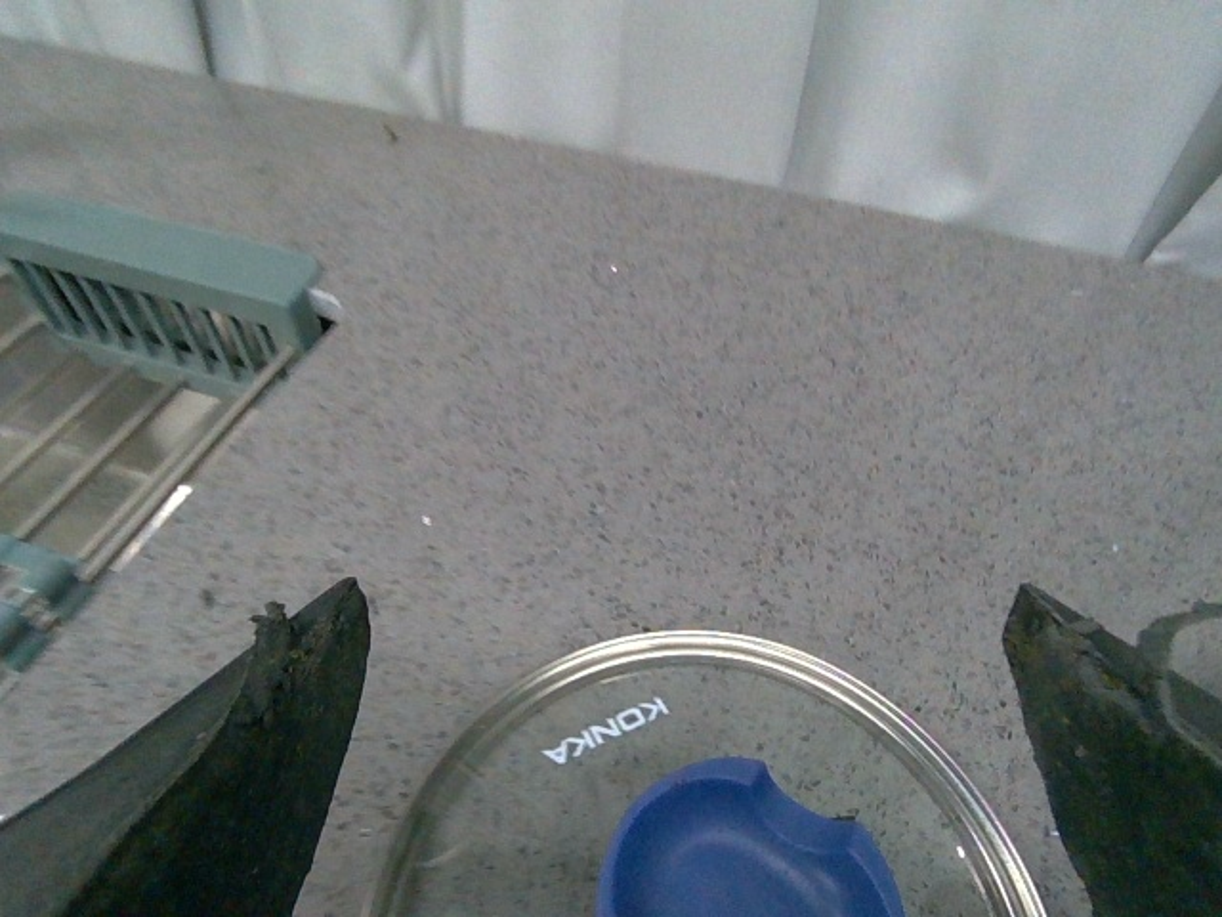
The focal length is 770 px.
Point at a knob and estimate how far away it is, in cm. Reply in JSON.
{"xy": [745, 849], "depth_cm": 14.8}
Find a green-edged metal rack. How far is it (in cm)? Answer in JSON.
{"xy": [134, 383], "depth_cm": 39.5}
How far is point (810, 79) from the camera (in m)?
0.390
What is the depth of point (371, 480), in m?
0.274
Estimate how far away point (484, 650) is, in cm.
23.0
